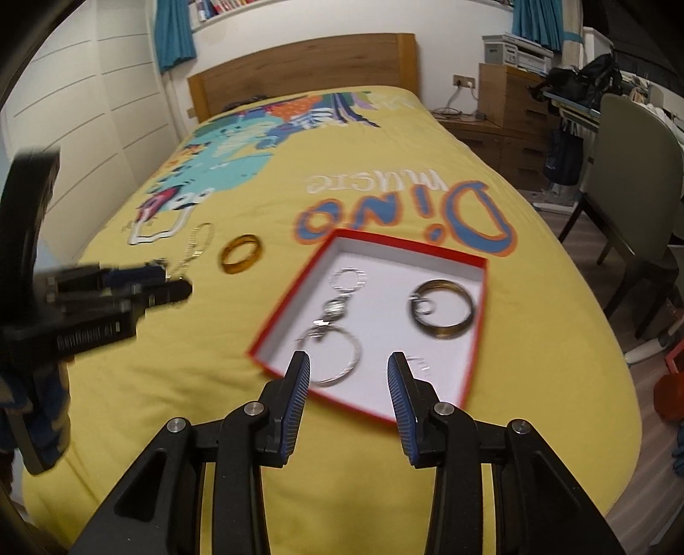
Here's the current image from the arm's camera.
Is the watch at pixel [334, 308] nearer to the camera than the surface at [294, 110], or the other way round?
The watch at pixel [334, 308]
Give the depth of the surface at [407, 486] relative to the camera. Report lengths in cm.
Around 17.0 cm
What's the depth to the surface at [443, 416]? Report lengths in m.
Around 0.072 m
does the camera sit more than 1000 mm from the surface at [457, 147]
Nope
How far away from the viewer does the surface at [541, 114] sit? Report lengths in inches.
Around 39.2 in
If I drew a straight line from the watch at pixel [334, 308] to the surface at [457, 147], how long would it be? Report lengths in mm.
Around 661 mm
